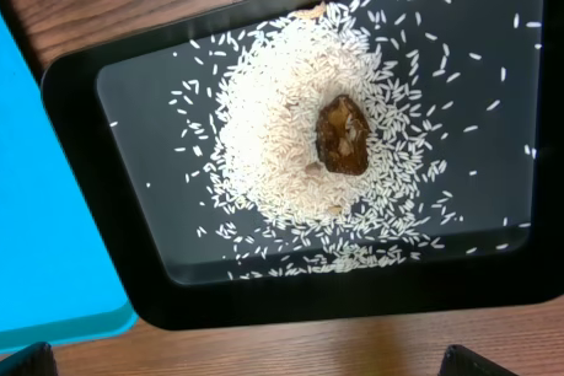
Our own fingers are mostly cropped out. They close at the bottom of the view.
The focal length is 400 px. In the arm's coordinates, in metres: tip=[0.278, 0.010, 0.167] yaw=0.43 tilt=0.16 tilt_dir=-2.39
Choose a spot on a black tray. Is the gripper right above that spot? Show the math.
Black tray: at (524, 275)
Spot straight below the gripper: (290, 149)
Offset right in the picture ~ 0.147 m
Offset up in the picture ~ -0.068 m
Picture right, in the arm's axes = (cos(yaw), sin(yaw)) = (cos(0.43), sin(0.43)) = (0.909, 0.417)
Picture up, in the arm's axes = (-sin(yaw), cos(yaw)) = (-0.417, 0.909)
Move = offset right * picture right + offset up * picture up = 0.147 * (0.909, 0.417) + (-0.068) * (-0.417, 0.909) = (0.162, -0.001) m
New position = tip + move = (0.278, 0.010) + (0.162, -0.001) = (0.440, 0.009) m
Length of the move = sqrt(0.162**2 + (-0.001)**2) = 0.162 m
Lined up (within 0.02 m)? 0.162 >= 0.02, so no
